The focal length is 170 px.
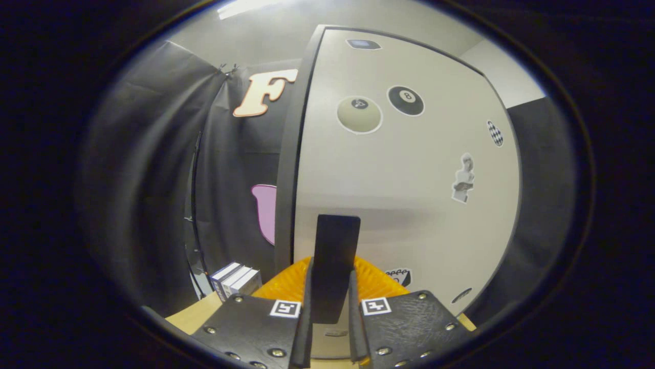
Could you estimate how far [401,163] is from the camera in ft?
0.452

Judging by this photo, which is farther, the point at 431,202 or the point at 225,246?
the point at 225,246

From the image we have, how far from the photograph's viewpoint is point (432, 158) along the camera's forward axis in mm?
138

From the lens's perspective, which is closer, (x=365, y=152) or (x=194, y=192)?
(x=365, y=152)

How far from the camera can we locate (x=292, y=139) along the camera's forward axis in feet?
0.439

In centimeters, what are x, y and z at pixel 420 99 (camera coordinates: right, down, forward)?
(9.6, -11.4, 13.6)

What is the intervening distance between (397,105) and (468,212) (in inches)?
6.05

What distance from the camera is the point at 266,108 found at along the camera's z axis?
0.566 m

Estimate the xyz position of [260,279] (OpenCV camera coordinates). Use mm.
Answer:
(-259, 367, 491)

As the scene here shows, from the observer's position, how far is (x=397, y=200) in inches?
5.49

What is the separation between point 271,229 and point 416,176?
53.3cm

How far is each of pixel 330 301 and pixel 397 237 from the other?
89 millimetres

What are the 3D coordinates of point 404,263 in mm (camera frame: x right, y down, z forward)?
(73, 83, 142)

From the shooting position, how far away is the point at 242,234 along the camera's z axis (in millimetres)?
564

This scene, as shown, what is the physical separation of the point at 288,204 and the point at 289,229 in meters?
0.024

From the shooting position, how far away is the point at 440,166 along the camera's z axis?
138mm

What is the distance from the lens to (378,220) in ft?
0.459

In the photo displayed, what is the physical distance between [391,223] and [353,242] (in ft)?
0.153

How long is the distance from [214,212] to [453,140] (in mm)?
763

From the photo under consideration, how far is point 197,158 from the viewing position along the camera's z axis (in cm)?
54.7

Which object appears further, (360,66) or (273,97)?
(273,97)
